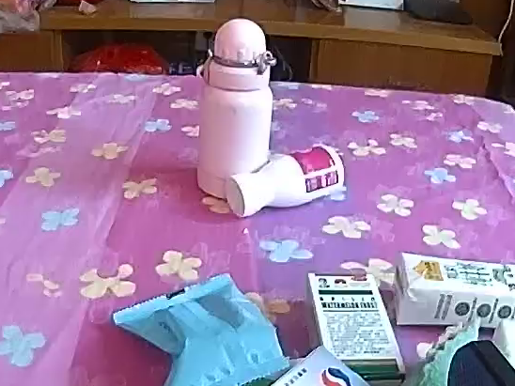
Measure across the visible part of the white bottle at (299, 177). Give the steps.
Real size: about 11.6 cm
Opposite edges: (226, 195), (343, 167)
Size in pixels = sqrt((343 - 226)^2 + (195 - 167)^2) = 120 px
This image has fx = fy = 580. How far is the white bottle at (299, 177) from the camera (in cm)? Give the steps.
Depth = focal length * real size / size in pixels = 580 * 11.6 / 120 = 56.1 cm
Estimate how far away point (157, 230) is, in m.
0.51
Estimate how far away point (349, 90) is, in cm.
86.9
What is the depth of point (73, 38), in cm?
154.3
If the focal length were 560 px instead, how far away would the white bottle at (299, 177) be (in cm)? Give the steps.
Depth = focal length * real size / size in pixels = 560 * 11.6 / 120 = 54.1 cm
